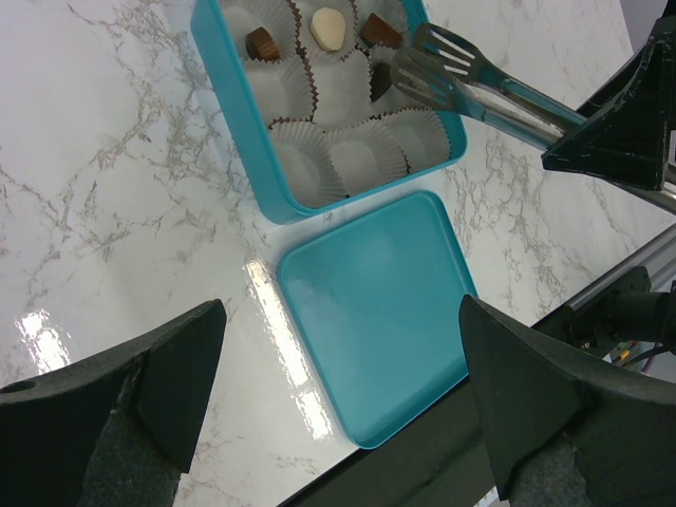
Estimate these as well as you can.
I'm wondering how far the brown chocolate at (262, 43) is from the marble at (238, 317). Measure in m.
~0.209 meters.

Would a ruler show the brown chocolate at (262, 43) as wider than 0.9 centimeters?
Yes.

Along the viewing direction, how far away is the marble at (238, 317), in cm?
~31.7 centimeters.

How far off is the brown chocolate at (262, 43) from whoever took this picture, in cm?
~31.3 centimeters.

